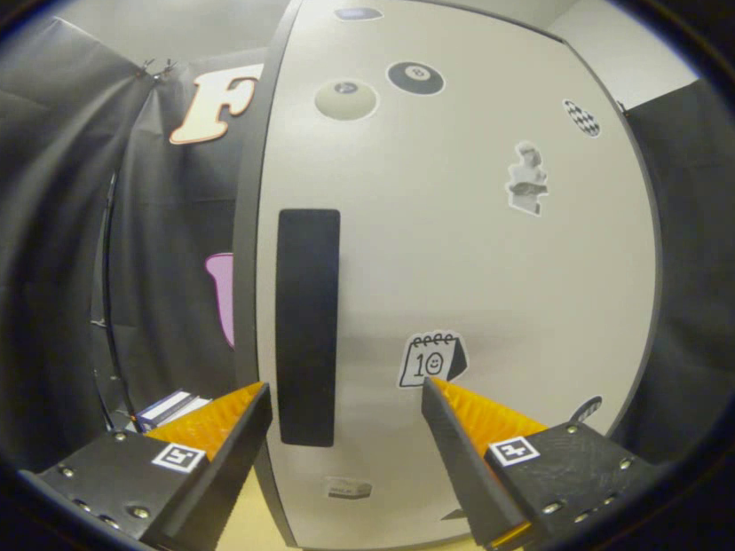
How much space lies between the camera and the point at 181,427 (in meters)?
0.084

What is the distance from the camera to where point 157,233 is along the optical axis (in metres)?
0.614

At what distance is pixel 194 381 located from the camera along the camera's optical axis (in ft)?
2.115

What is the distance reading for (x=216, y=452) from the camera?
7.2 cm

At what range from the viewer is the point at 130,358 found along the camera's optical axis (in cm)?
59.6

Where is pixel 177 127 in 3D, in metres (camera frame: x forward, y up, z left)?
(0.597, 0.492, 0.540)

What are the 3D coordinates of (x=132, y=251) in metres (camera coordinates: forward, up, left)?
(0.597, 0.073, 0.631)

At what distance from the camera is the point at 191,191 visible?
2.036ft

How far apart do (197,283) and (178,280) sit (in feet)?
0.188

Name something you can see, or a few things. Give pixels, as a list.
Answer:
- cloth wall (41, 232)
- bust sticker (528, 177)
- calendar sticker (431, 358)
- small box (172, 407)
- single cabinet door (484, 260)

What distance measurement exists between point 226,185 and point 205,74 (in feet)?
1.651

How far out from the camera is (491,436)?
86 millimetres

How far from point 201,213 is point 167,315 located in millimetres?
321

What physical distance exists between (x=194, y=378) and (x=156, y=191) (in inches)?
23.58

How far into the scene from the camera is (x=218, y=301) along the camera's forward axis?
0.645 m
